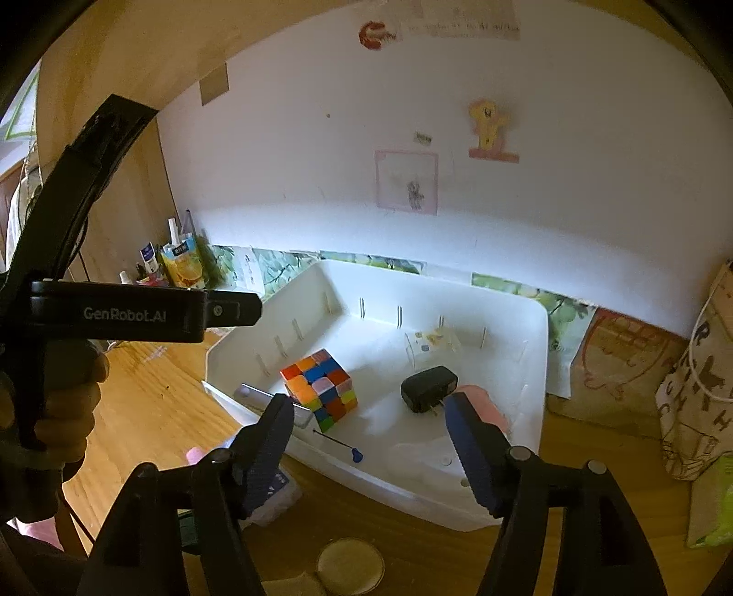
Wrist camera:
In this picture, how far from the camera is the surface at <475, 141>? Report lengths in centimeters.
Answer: Roughly 21.8 cm
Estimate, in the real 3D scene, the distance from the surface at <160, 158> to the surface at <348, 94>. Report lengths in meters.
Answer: Roughly 0.497 m
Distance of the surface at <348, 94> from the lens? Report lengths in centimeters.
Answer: Roughly 23.7 cm
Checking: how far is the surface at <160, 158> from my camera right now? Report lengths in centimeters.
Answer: Roughly 41.9 cm
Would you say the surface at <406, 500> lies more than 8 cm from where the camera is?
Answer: Yes
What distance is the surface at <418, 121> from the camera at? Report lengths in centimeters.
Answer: Roughly 23.0 cm
